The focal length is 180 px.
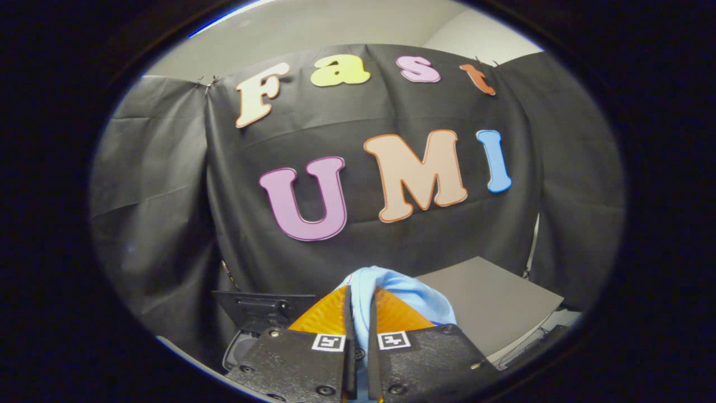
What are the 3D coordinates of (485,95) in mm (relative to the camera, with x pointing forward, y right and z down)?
(543, 576, -608)

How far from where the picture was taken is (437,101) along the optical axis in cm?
53.5

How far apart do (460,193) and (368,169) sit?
0.334 m

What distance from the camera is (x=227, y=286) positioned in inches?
20.35

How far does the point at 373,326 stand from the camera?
3.06 inches

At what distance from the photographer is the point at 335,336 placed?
63 millimetres

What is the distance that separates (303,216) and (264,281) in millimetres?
371

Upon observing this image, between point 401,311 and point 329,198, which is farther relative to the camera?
point 329,198

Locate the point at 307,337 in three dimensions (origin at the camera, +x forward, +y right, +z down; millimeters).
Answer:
(60, -25, 67)

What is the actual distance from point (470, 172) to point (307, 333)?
692mm

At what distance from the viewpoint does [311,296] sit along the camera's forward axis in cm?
36.1

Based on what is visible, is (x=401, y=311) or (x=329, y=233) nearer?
(x=401, y=311)

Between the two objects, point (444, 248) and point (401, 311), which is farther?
point (444, 248)

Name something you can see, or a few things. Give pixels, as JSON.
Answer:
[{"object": "grey panel", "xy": [492, 305]}]

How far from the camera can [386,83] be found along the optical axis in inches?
20.44

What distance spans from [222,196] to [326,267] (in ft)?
1.625

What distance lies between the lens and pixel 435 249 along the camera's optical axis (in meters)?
0.620

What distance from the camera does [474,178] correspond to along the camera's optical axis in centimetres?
57.7
